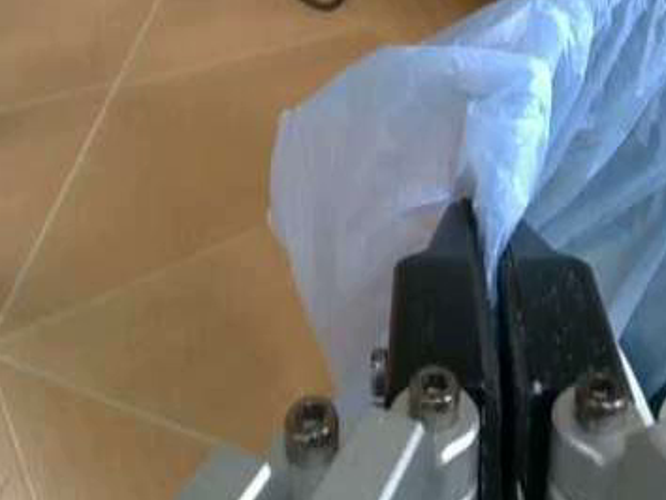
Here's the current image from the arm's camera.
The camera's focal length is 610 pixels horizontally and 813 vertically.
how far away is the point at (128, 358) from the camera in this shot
It's about 47.5 cm away.
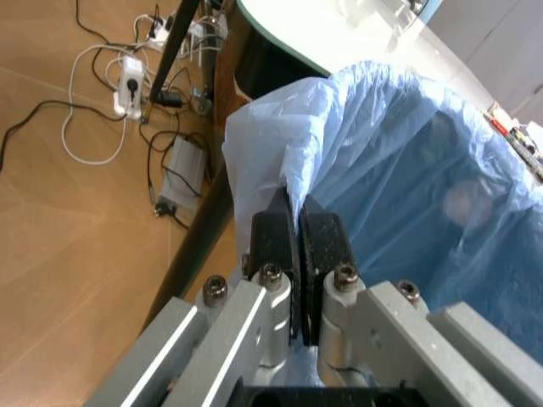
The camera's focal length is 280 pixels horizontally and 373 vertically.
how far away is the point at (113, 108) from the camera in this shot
It's about 103.2 cm away.
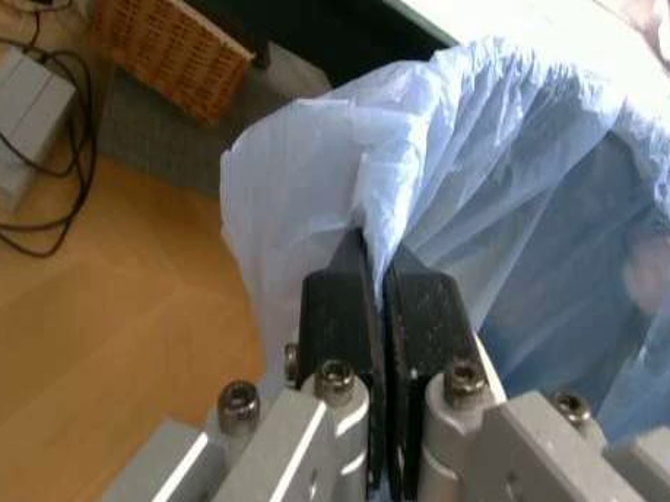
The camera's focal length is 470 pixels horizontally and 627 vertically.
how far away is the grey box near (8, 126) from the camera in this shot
It's about 85.3 cm away.
